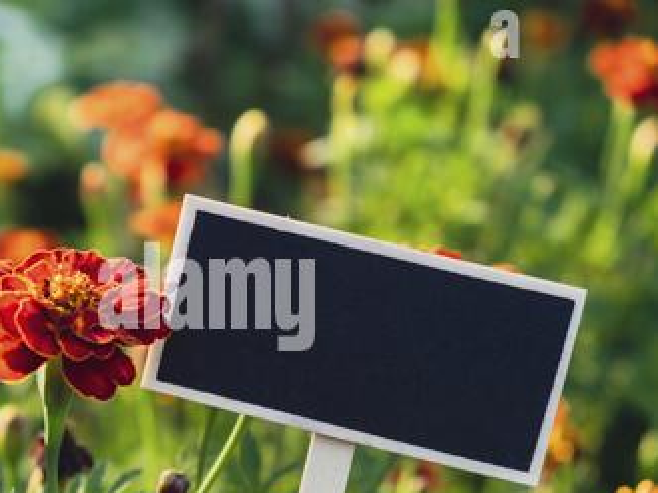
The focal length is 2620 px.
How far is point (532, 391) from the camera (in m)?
0.632
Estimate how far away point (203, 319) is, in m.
0.632
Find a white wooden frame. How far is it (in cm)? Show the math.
Position in the image: (384, 251)
Opposite edges: (167, 279), (560, 391)
Size in the image = √((560 − 167)² + (391 − 279)²) = 409 px
Physical size ≈ 9.8 cm
Depth = focal length × physical size ÷ size in the image = 2620 × 9.8 ÷ 409 = 62.8 cm
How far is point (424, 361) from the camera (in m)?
0.633
